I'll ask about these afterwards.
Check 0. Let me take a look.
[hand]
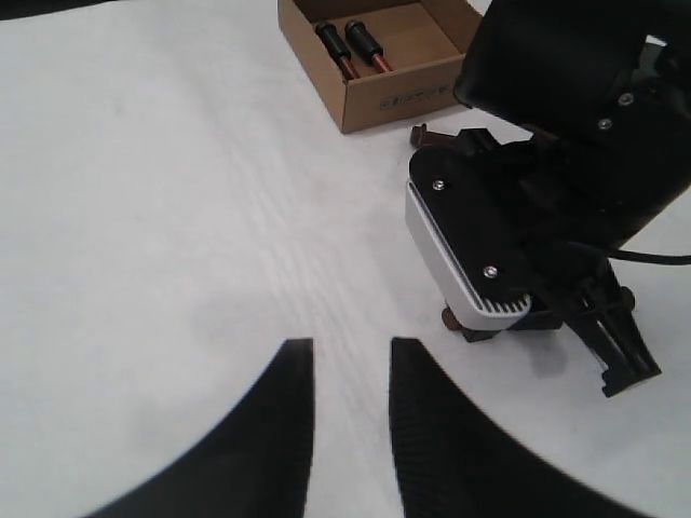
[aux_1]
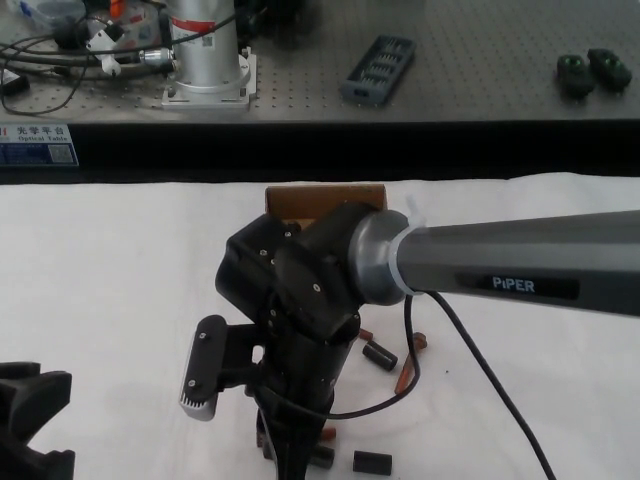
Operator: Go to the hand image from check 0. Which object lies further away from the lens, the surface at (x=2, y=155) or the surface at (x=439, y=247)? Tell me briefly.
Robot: That would be the surface at (x=2, y=155).
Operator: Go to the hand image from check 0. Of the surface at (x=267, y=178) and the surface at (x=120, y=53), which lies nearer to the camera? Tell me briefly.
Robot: The surface at (x=267, y=178), by the look of it.
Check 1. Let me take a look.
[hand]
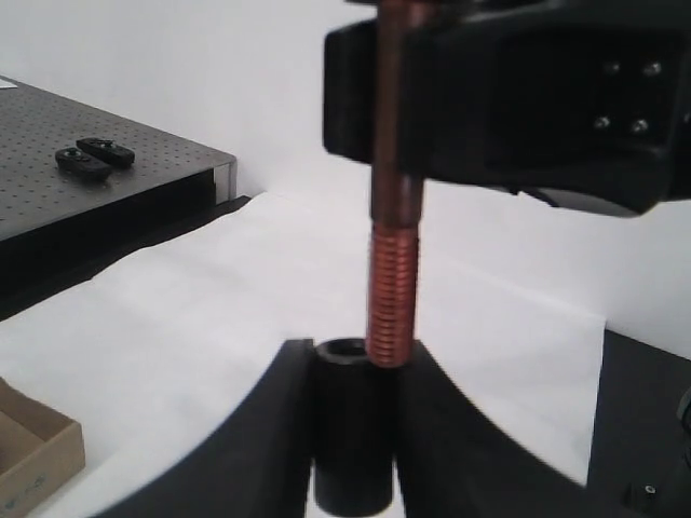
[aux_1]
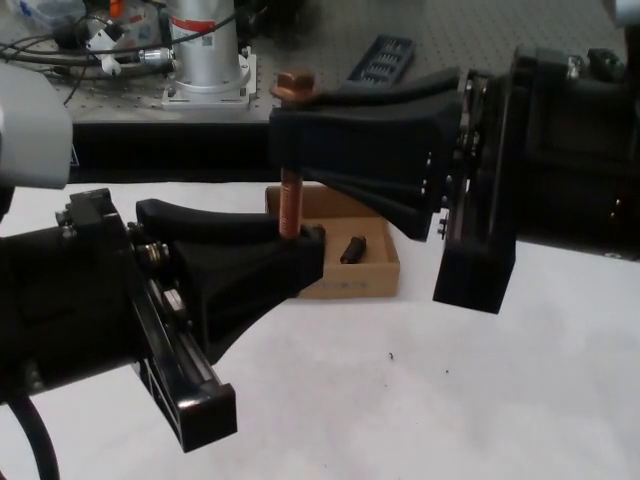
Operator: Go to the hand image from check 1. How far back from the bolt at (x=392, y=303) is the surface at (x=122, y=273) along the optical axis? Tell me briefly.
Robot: 581mm farther.
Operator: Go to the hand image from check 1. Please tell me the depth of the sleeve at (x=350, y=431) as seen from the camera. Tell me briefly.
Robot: Its depth is about 106mm.
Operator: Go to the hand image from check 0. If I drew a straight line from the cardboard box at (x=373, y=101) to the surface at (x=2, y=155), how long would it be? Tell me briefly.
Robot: Around 272mm, point to point.
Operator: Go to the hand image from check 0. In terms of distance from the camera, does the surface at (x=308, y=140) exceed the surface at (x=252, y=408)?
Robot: Yes
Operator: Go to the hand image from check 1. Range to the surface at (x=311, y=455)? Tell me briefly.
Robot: 108mm, roughly.
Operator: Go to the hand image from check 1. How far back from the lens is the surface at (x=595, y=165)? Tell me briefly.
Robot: Looks like 112mm.
